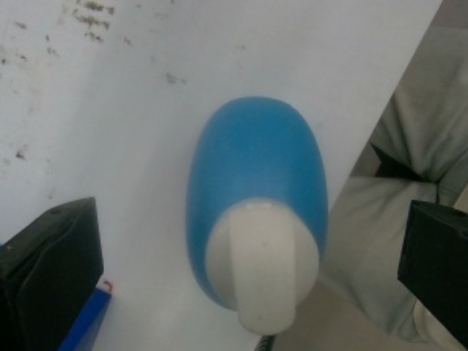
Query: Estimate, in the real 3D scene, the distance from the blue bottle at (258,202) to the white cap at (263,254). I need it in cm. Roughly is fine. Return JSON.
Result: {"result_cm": 2}
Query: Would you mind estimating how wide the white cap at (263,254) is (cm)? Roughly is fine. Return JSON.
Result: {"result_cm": 3}
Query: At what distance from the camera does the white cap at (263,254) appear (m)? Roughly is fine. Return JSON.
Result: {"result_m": 0.09}
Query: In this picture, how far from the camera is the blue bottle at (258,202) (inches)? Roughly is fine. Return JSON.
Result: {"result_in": 4}
